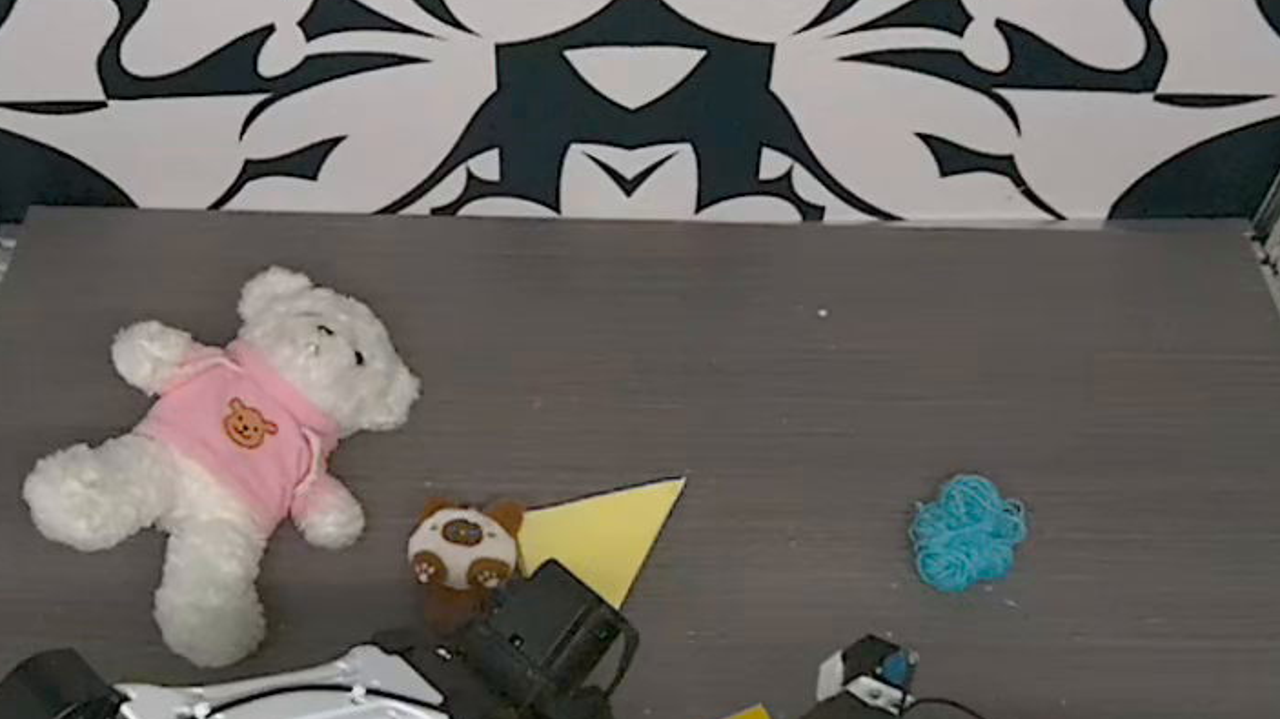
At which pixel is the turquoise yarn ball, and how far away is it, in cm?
(964, 537), 99.9 cm
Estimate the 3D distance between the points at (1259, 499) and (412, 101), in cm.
74.6
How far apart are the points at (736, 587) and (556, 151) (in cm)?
42.5
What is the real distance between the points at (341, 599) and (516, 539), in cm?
13.2
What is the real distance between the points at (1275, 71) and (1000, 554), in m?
0.493
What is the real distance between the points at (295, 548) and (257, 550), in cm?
4.4
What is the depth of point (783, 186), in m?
1.242
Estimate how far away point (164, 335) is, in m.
0.988
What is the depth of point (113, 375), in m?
0.978
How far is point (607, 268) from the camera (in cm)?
122.9
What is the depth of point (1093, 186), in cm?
124.6
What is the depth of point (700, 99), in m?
1.159
